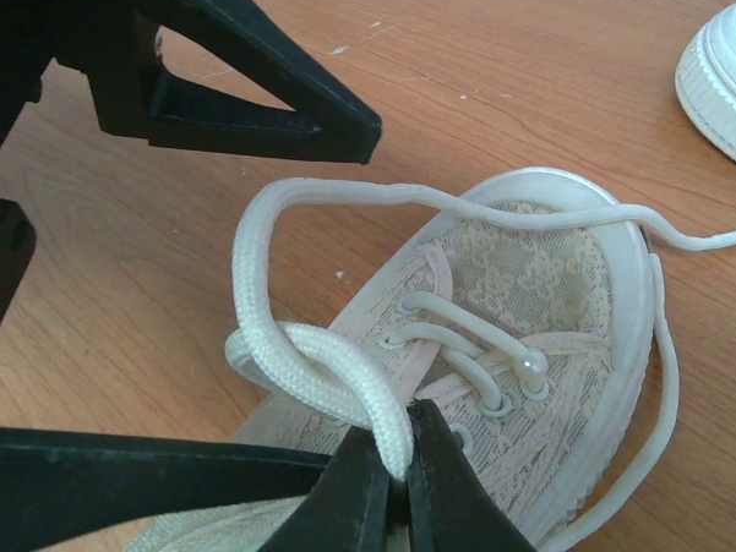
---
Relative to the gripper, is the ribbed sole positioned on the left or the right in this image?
right
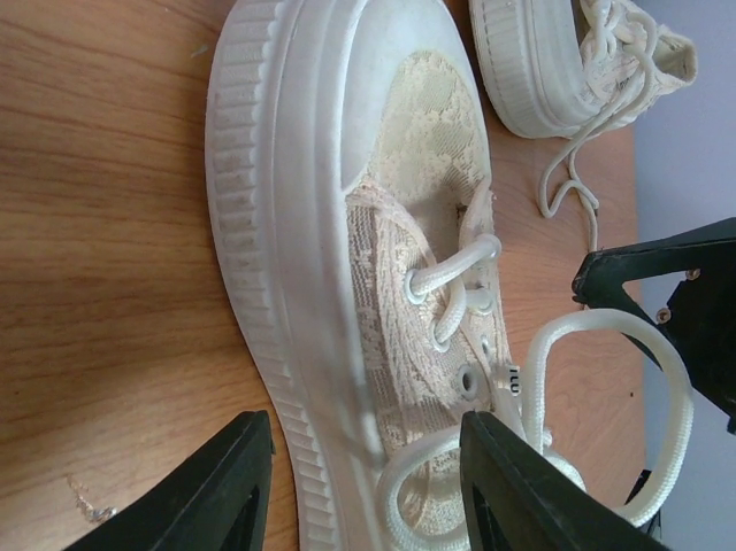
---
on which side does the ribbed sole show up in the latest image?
left
